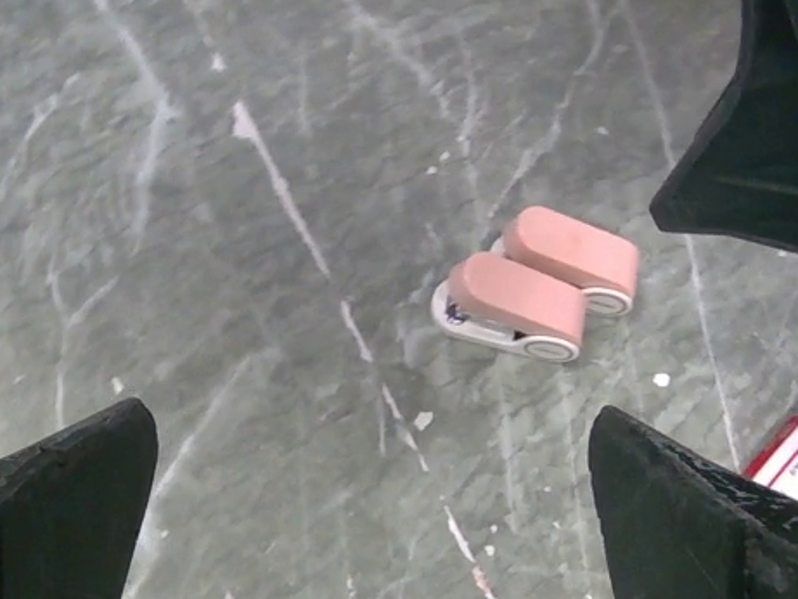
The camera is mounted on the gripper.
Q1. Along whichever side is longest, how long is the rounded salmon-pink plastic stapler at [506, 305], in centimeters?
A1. 6.2cm, roughly.

